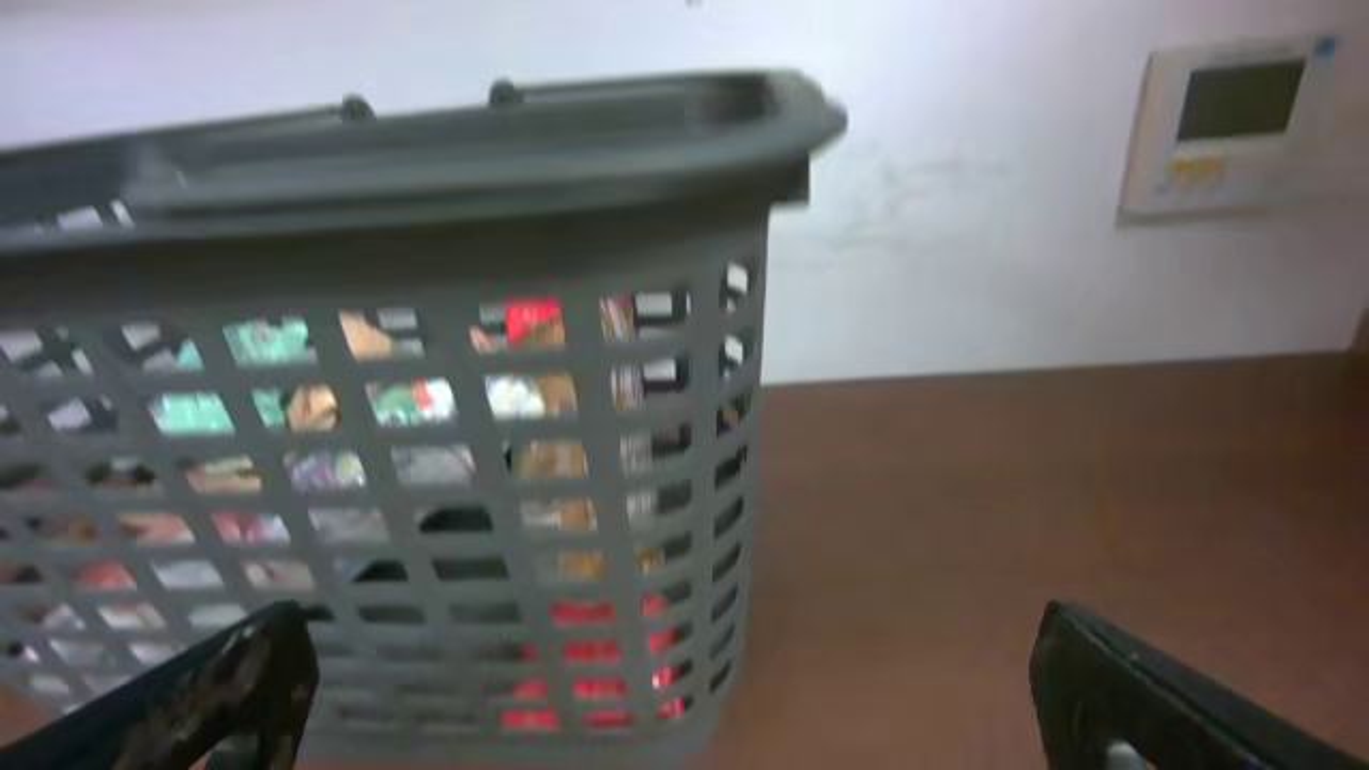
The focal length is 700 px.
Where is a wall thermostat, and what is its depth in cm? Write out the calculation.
Position in the image: (1237, 95)
Endpoints: (1134, 133), (1326, 117)
Size in pixels = √((1326 - 1134)² + (133 - 117)²) = 193 px
Physical size ≈ 13.9 cm
Depth = focal length · physical size / size in pixels = 700 · 13.9 / 193 = 50.4 cm
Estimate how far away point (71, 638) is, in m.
0.29
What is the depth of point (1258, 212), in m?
0.56
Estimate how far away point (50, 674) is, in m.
0.31
